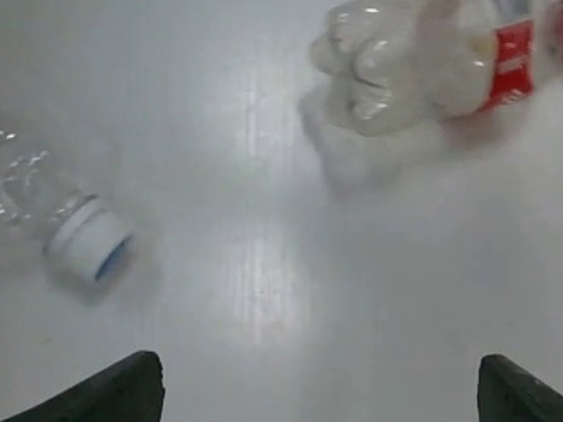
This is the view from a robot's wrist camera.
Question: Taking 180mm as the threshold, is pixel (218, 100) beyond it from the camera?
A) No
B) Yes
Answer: B) Yes

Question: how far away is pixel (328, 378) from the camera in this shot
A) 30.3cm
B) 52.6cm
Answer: A) 30.3cm

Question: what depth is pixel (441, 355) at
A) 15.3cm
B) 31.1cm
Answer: B) 31.1cm

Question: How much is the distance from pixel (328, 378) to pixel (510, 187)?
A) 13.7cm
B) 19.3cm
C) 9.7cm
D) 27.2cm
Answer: A) 13.7cm

